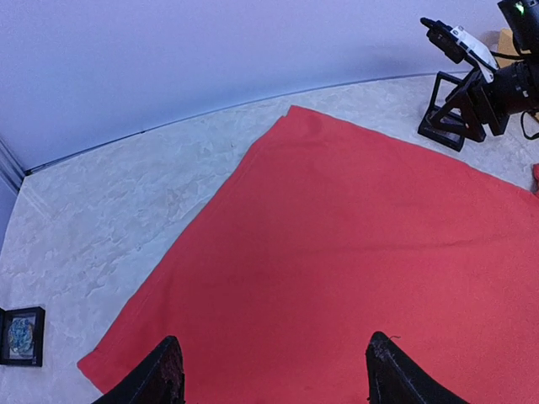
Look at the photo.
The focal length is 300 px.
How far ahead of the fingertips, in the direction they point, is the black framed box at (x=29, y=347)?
Only counting the approach direction, the black framed box is forward of the fingertip plane by 0.067 m.

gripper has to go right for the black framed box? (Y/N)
N.

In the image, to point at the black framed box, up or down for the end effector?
Seen from the hand camera, aiming at the black framed box calls for a shift down.

